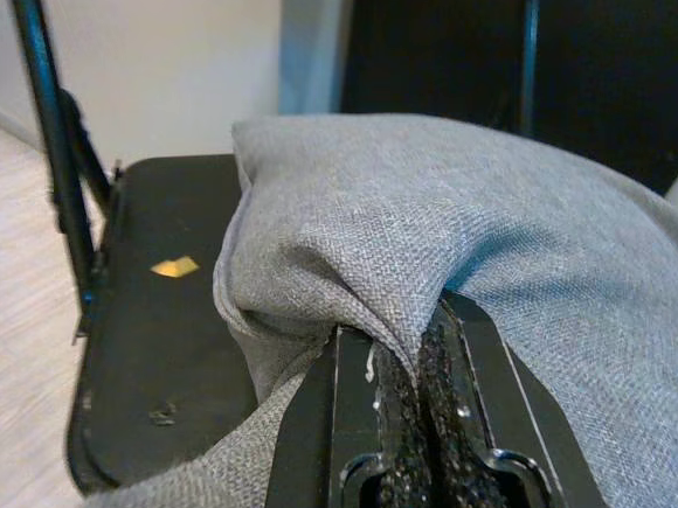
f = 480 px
Question: Who's farther from the camera here, pixel x=136, y=289 or pixel x=537, y=431?
a. pixel x=136, y=289 b. pixel x=537, y=431
Answer: a.

Question: How far away does pixel x=310, y=140 sit from the point where this was shot?
a. 38.4 cm b. 18.8 cm
Answer: b.

Question: Which one's further back, pixel x=640, y=484 or pixel x=656, y=201?
a. pixel x=640, y=484 b. pixel x=656, y=201
Answer: b.

Question: Estimate how far from the lens pixel x=553, y=165 is.
a. 6.6 cm b. 17.4 cm c. 28.3 cm d. 10.8 cm
Answer: b.

Question: Range to pixel x=632, y=218?
a. 16.7 cm b. 5.7 cm c. 9.8 cm
Answer: a.

Question: What is the Euclidean distance between pixel x=136, y=289 and pixel x=656, y=201?
a. 33.8 cm b. 17.8 cm
Answer: a.

